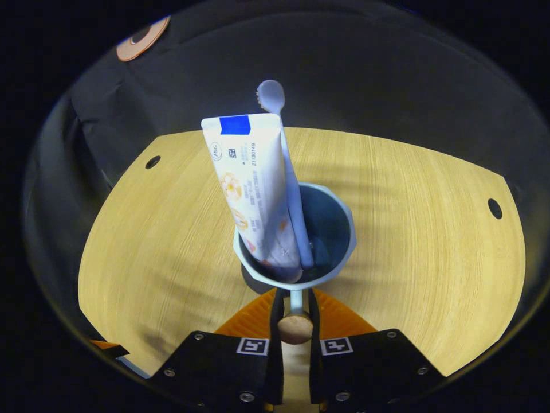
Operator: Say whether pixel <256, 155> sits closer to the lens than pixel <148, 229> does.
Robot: Yep
